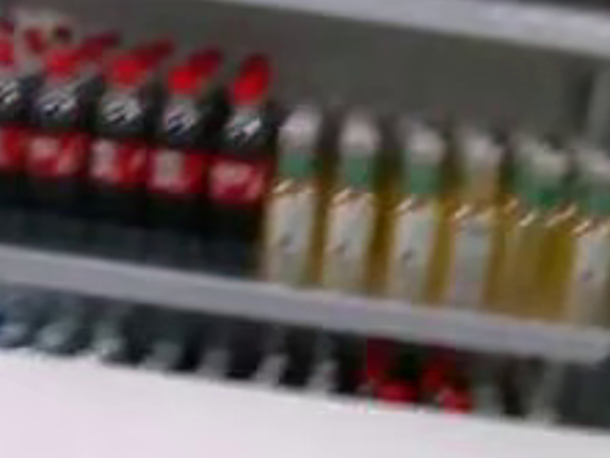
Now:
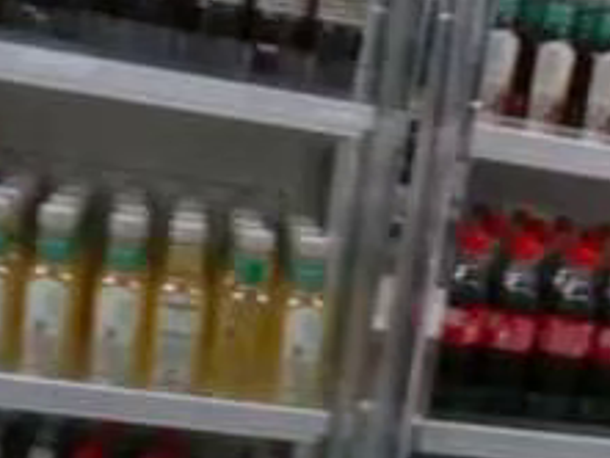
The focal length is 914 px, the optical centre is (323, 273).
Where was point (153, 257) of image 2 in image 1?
[446, 183]
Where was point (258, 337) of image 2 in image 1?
[540, 261]
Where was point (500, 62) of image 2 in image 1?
out of view
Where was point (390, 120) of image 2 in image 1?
out of view
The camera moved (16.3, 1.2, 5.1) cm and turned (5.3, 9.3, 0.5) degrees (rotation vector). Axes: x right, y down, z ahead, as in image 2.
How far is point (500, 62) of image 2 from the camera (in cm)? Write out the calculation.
Match in image 1: out of view, so can't triangulate
Estimated depth ~ 109.0 cm
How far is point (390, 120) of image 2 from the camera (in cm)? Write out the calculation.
Match in image 1: out of view, so can't triangulate
Estimated depth ~ 100.1 cm
